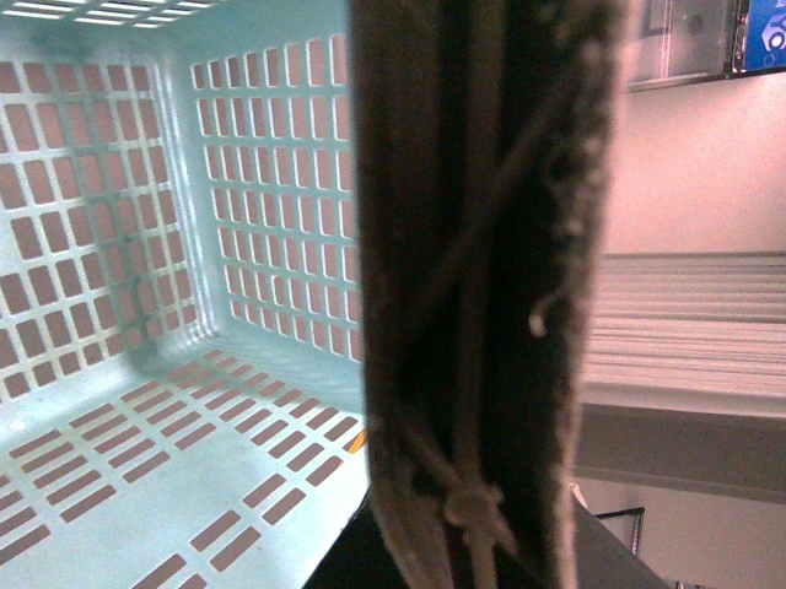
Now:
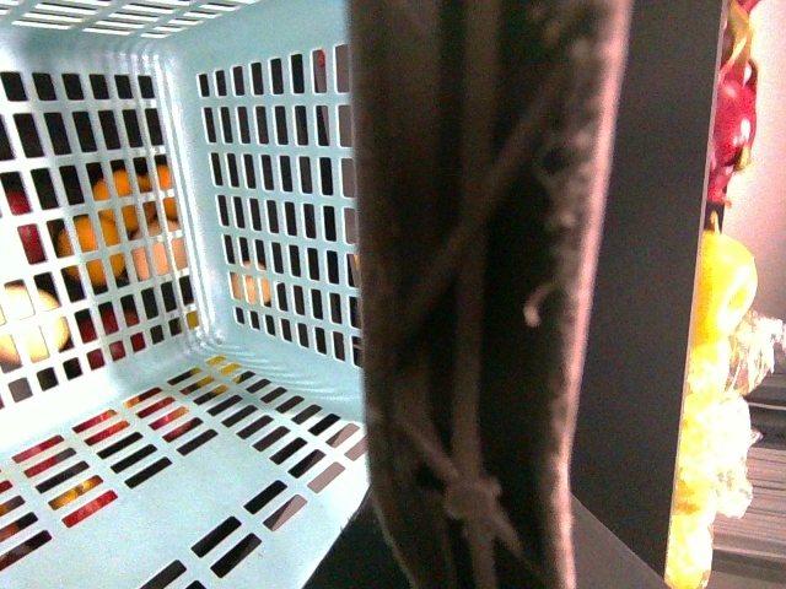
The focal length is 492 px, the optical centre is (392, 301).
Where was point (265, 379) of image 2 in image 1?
[263, 373]
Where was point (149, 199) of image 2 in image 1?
[144, 192]
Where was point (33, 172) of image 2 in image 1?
[27, 164]
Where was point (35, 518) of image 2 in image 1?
[33, 513]
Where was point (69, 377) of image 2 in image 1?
[66, 372]
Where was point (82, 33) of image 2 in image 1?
[74, 23]
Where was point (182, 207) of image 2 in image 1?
[178, 201]
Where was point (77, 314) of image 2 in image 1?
[73, 309]
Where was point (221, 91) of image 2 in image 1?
[216, 82]
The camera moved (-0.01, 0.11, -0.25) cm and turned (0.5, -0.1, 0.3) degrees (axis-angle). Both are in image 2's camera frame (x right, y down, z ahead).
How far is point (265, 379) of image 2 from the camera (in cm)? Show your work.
Same point in image 1: (263, 373)
Lens distortion: small
With the camera's turn undone = (263, 373) rotated by (-0.5, 0.1, -0.3) degrees = (264, 378)
Disparity in x = 264 - 265 = -1 px, too small to triangulate
Depth ≈ 33.6 cm
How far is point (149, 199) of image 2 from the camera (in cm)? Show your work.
Same point in image 1: (144, 192)
Lens distortion: small
With the camera's turn undone = (144, 192) rotated by (-0.5, 0.1, -0.3) degrees = (145, 198)
Disparity in x = 145 - 149 = -4 px, too small to triangulate
Depth ≈ 30.9 cm
